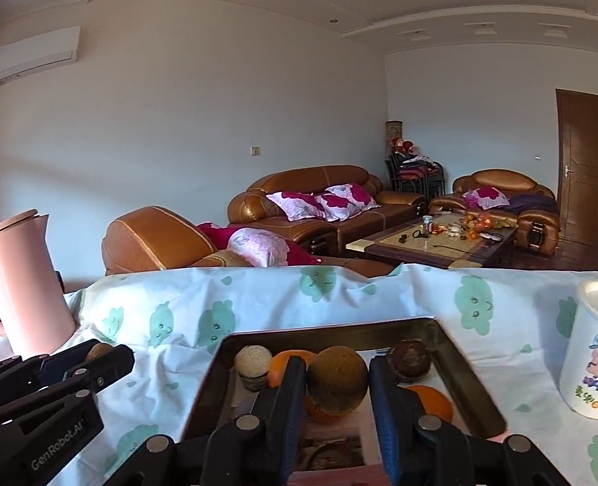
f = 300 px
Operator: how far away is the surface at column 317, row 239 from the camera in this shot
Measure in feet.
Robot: 7.4 ft
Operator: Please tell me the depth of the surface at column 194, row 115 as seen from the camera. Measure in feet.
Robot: 8.0 ft
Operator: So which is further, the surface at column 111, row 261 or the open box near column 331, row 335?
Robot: the surface at column 111, row 261
